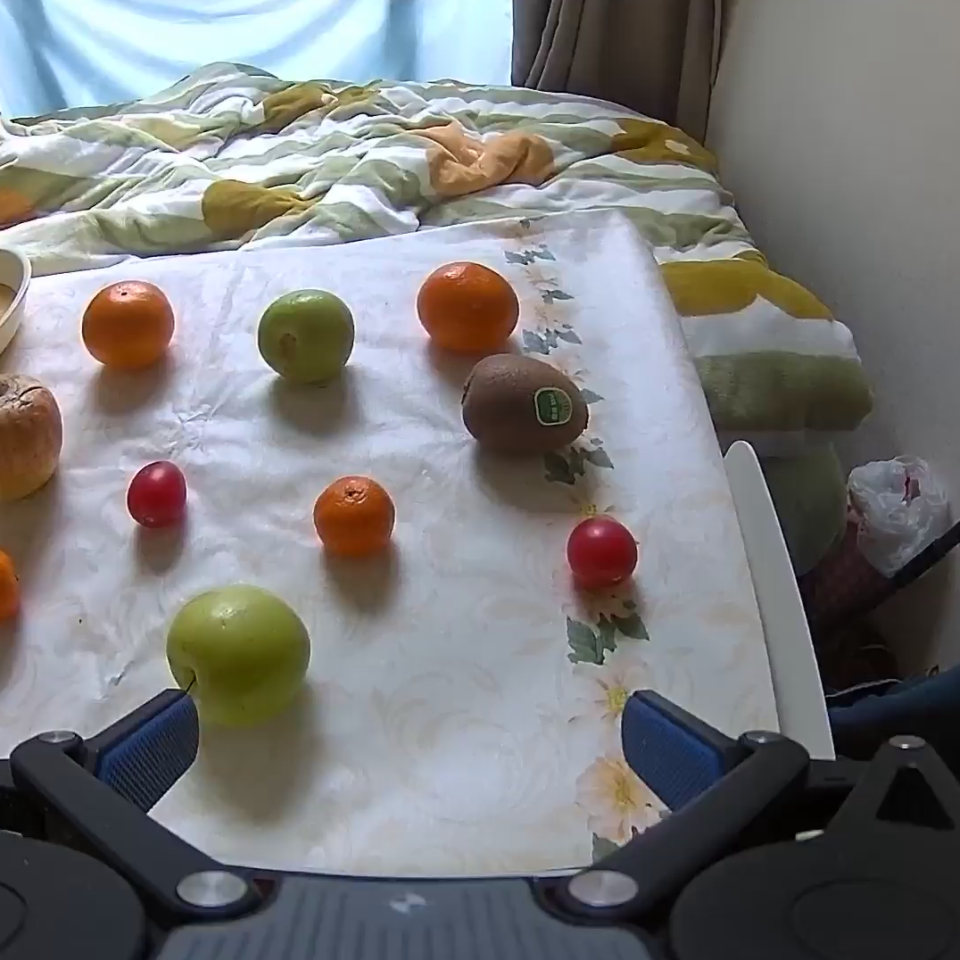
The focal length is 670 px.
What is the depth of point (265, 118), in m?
1.003
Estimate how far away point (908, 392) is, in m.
0.653
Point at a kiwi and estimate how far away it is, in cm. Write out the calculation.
Position in the image: (517, 402)
Opposite edges: (462, 404), (585, 404)
Apparent size = 585 − 462 = 123 px
Real size ≈ 6.0 cm
Distance from the camera = focal length × real size ÷ apparent size = 670 × 6.0 ÷ 123 = 32.7 cm
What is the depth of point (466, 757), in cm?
24.3
